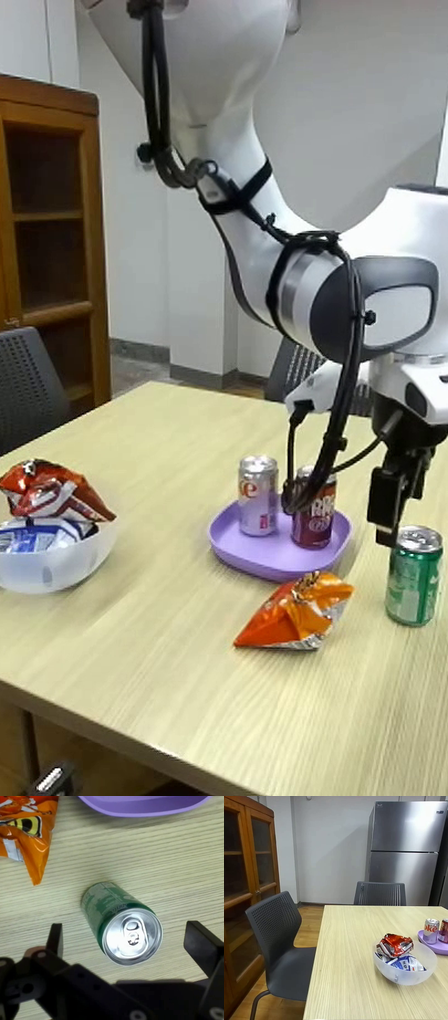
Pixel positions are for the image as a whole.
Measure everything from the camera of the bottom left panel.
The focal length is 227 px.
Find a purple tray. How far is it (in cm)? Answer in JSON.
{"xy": [144, 809], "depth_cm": 24.0}
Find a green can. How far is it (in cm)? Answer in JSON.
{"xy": [121, 922], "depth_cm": 18.8}
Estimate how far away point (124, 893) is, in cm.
22.7
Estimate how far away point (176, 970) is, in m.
0.349
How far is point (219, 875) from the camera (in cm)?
30.7
